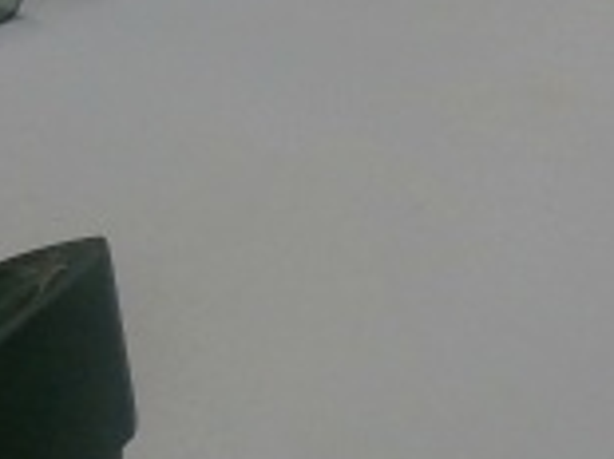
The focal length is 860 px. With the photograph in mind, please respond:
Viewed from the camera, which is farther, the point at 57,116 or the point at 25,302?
the point at 57,116

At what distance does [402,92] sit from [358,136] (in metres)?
0.04

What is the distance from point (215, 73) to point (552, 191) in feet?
0.55

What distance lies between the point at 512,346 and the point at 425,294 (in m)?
0.03

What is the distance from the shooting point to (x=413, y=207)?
268 mm

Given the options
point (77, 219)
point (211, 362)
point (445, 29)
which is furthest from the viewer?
point (445, 29)

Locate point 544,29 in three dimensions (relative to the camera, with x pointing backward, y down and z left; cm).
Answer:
(-38.6, -9.2, -10.9)

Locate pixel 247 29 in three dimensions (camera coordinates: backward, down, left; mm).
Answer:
(-417, -92, 25)

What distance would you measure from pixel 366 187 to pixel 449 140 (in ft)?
0.14

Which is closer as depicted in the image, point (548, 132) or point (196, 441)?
point (196, 441)

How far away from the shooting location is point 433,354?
208mm

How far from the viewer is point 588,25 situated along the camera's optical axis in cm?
38.4

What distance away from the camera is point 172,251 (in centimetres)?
26.3

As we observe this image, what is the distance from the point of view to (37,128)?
13.50 inches

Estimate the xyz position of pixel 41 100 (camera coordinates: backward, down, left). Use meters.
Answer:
(-0.366, -0.050, 0.101)

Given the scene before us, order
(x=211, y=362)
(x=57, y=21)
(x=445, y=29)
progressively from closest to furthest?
(x=211, y=362)
(x=445, y=29)
(x=57, y=21)

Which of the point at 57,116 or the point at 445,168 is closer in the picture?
the point at 445,168

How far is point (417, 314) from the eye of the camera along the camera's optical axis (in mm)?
222

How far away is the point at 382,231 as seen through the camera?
25.8cm

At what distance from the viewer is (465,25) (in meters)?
0.40

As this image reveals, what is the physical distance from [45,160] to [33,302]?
25.5cm

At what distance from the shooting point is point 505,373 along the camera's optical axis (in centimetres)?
19.8

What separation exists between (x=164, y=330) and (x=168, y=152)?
0.10 meters
